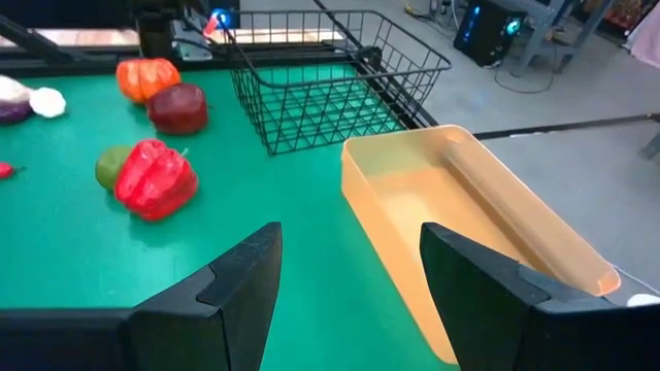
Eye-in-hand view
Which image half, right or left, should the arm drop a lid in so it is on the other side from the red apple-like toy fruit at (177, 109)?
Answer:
Right
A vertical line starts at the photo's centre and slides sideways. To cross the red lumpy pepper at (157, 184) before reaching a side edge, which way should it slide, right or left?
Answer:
Left
